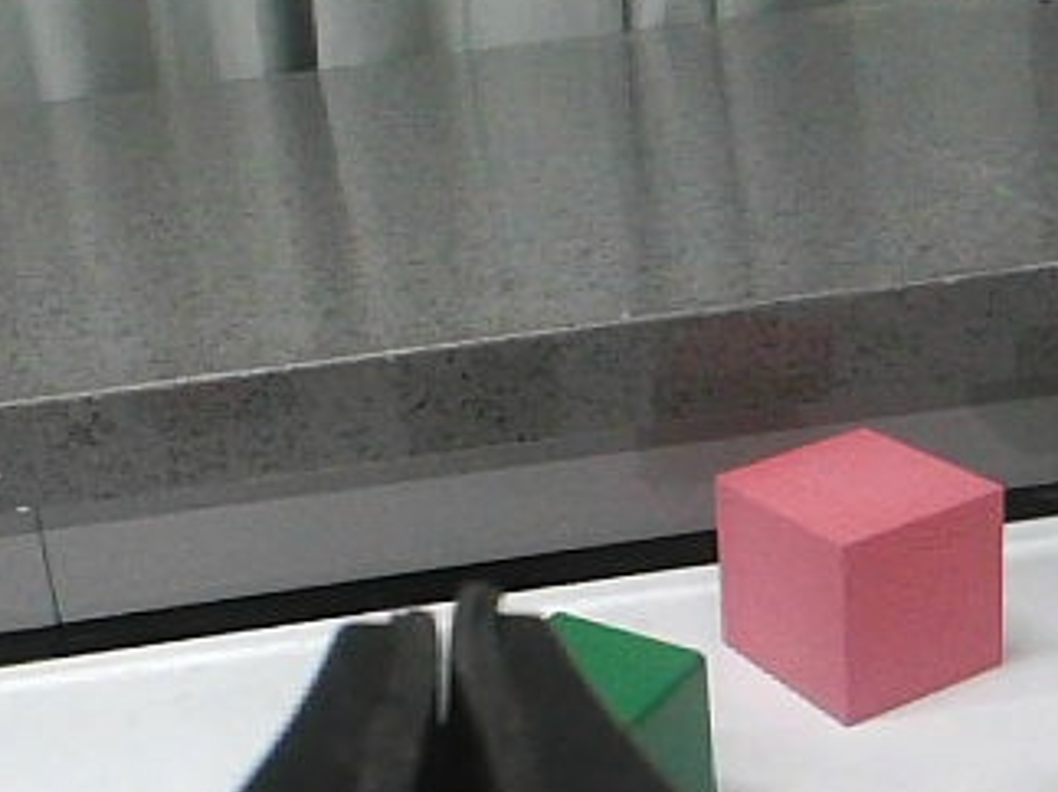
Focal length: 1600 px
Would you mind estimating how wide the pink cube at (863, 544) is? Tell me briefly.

The width across the pink cube at (863, 544) works out to 8.2 cm.

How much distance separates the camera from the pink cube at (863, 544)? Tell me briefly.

From the lens, the pink cube at (863, 544) is about 45.6 cm away.

